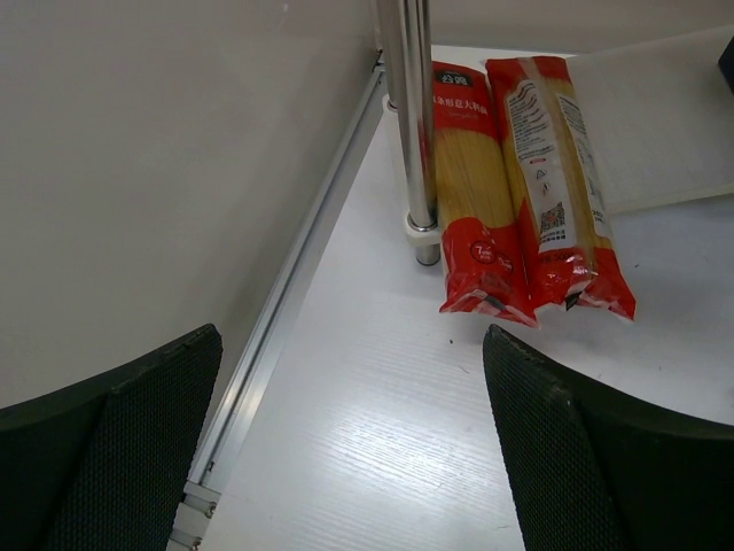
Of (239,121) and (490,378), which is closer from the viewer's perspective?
(490,378)

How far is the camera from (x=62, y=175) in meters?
0.276

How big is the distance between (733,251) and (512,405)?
17.38 inches

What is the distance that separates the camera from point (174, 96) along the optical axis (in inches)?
13.64

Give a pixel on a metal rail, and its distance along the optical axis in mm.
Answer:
(281, 292), 502 mm

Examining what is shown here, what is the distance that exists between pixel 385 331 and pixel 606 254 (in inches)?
8.13

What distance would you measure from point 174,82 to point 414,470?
1.199 feet

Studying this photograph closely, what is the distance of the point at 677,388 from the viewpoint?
14.77 inches

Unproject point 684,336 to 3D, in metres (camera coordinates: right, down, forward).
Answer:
(0.280, 0.050, 0.394)

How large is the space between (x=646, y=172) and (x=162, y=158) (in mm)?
415

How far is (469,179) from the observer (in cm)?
38.1

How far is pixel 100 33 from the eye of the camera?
0.916ft

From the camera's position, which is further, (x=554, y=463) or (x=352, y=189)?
(x=352, y=189)

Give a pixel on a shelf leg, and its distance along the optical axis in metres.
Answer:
(412,115), 0.297 metres

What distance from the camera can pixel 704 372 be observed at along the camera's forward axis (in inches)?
14.85

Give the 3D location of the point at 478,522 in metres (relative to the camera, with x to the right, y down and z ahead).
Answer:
(0.088, 0.191, 0.352)

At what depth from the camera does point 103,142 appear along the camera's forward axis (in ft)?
0.980

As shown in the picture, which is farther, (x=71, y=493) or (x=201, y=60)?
(x=201, y=60)

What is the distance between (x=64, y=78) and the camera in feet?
0.869
